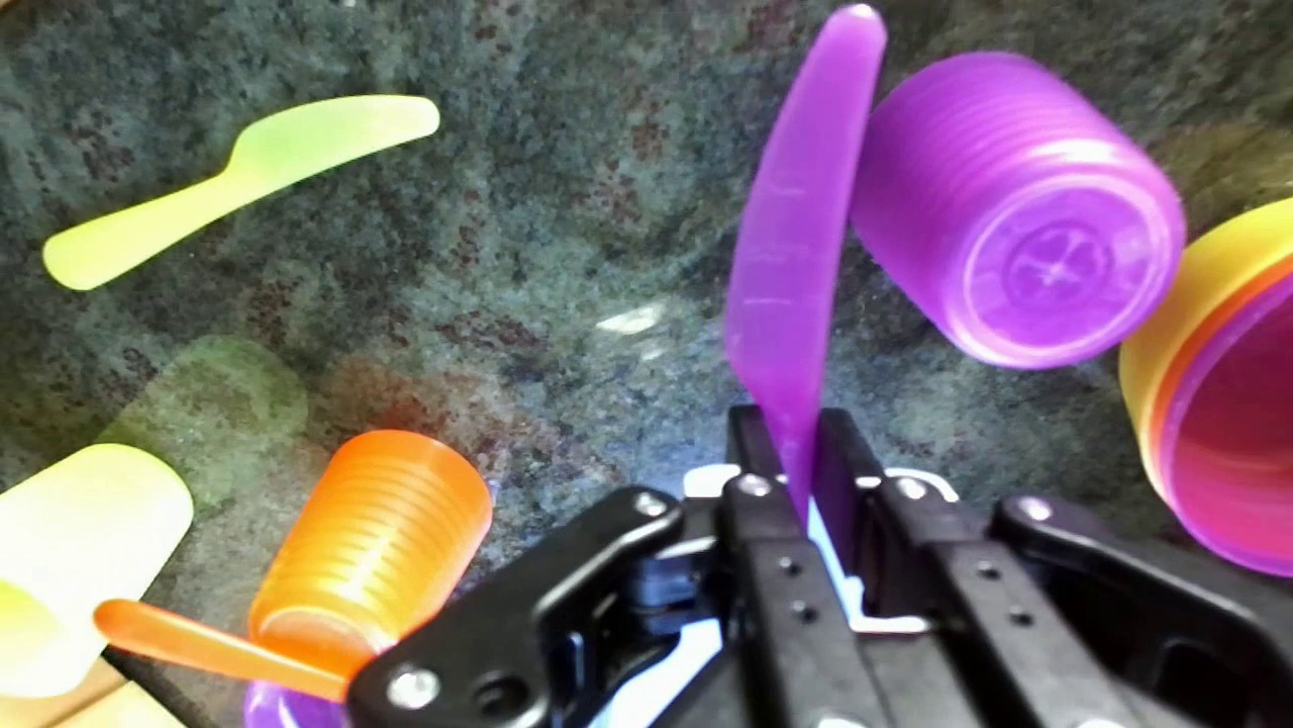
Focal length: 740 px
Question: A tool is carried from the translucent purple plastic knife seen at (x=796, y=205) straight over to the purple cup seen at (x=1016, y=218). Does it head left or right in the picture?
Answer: right

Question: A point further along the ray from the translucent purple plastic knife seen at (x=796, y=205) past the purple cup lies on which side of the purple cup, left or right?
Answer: right

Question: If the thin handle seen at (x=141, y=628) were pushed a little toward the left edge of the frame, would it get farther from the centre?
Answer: yes

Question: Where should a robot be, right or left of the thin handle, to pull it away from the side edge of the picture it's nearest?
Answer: right

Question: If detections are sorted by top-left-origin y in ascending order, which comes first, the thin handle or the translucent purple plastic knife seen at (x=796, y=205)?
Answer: the translucent purple plastic knife

